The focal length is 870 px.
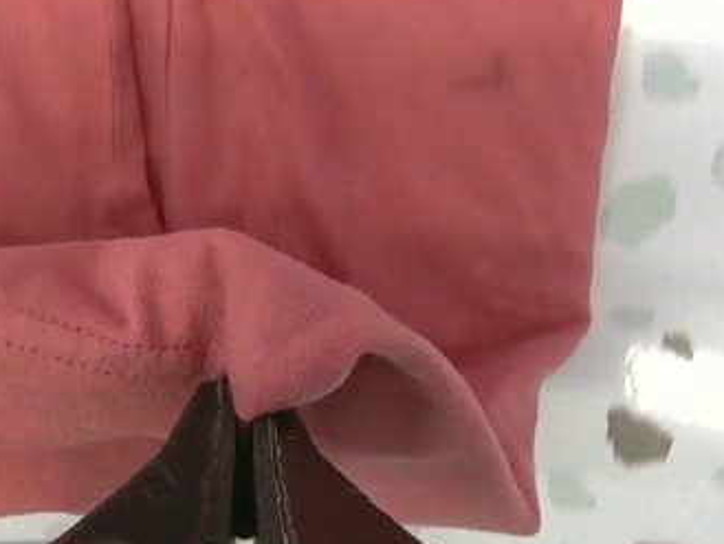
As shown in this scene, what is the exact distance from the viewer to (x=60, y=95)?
25.9 cm

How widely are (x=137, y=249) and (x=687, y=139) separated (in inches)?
5.95

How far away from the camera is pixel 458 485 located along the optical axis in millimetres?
190

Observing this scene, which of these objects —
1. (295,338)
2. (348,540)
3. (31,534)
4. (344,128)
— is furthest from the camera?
(31,534)

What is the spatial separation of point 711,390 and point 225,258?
15.8cm

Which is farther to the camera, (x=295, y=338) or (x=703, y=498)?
(x=703, y=498)

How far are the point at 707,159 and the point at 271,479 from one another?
176 mm

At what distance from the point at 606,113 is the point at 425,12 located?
0.177ft

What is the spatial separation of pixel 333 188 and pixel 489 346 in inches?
2.46

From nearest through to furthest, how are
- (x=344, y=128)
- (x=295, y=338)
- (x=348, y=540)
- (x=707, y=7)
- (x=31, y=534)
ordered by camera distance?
(x=348, y=540) < (x=295, y=338) < (x=707, y=7) < (x=344, y=128) < (x=31, y=534)

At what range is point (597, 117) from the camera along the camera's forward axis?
9.23 inches

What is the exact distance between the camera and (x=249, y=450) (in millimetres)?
127

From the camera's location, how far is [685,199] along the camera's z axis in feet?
0.779

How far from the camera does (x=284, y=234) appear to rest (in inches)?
9.84

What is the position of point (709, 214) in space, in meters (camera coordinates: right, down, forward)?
(0.089, -0.015, 0.237)

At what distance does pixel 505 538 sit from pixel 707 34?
151mm

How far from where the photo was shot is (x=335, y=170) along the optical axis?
248 mm

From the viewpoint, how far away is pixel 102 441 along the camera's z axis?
0.164 meters

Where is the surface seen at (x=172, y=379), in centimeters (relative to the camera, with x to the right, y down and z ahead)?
(-3.2, 1.8, 14.1)

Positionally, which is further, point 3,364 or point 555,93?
point 555,93

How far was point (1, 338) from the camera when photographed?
0.457 feet

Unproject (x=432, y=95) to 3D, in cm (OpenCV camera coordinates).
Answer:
(1.8, -4.8, 24.2)

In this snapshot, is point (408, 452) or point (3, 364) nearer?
point (3, 364)
